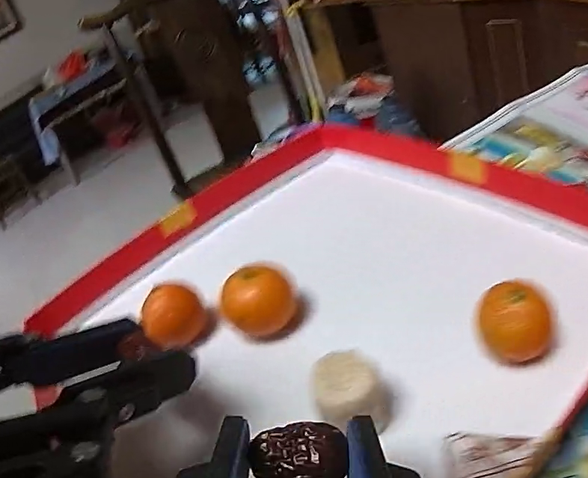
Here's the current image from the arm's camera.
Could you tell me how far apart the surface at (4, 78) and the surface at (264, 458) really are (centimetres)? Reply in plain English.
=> The distance from the surface at (4, 78) to the surface at (264, 458) is 530.3 centimetres.
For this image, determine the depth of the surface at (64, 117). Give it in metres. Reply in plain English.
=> The surface at (64, 117) lies at roughly 3.232 metres from the camera.
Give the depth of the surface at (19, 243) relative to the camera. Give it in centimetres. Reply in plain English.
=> Measured from the camera, the surface at (19, 243) is 285.0 centimetres away.
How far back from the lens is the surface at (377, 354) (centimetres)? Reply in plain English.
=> The range from the camera to the surface at (377, 354) is 19.1 centimetres.
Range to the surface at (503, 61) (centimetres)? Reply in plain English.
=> The surface at (503, 61) has a depth from the camera of 134.6 centimetres.
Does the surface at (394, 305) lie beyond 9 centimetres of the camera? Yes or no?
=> yes
